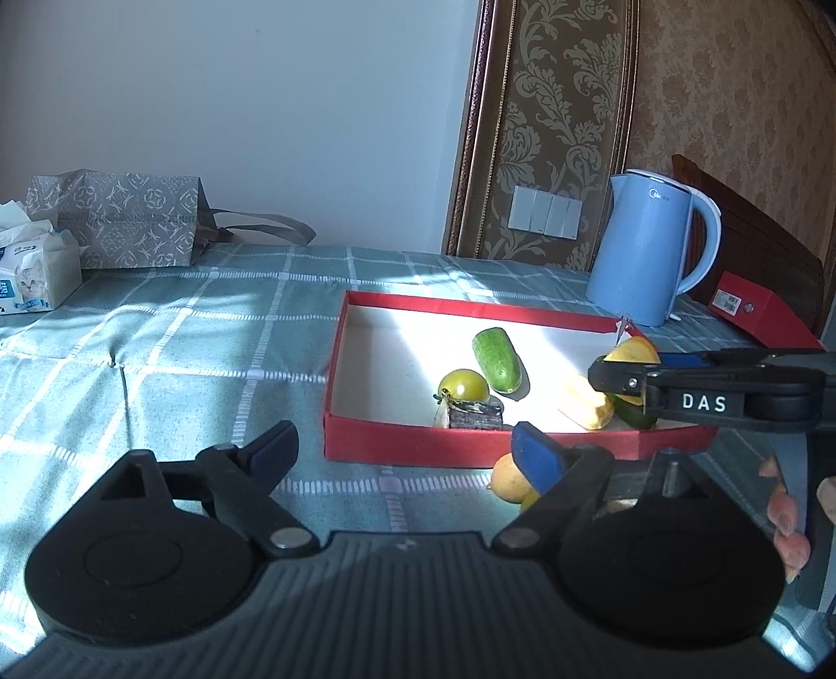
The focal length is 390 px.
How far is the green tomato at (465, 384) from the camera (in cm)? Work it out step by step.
Physical size ≈ 3.2 cm
Endpoints: (440, 382), (488, 386)
Size in pixels = √((488 - 440)² + (386 - 382)²) = 48 px
Depth = focal length · physical size / size in pixels = 390 · 3.2 / 48 = 26.0 cm
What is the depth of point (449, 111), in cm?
66.1
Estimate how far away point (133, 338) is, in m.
0.28
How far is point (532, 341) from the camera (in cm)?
37.7
